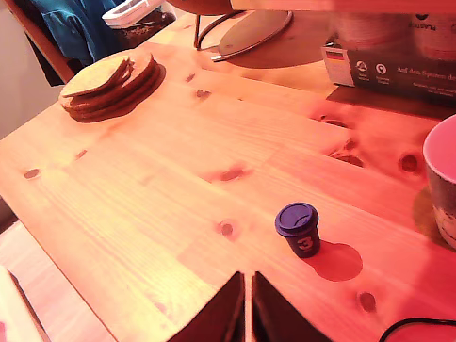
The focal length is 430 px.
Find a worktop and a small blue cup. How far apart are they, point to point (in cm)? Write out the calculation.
Worktop: at (170, 184), depth ≈ 53.0 cm
Small blue cup: at (298, 230), depth ≈ 34.7 cm
Difference in the image plane ≈ 14.0 cm
Depth difference = 53.0 - 34.7 = 18.3 cm
Total distance = √(difference in the image plane² + depth difference²) = √(14.0² + 18.3²) = 23.0 cm
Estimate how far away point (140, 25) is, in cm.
106.3
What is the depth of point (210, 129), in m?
0.592
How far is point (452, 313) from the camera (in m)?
0.300
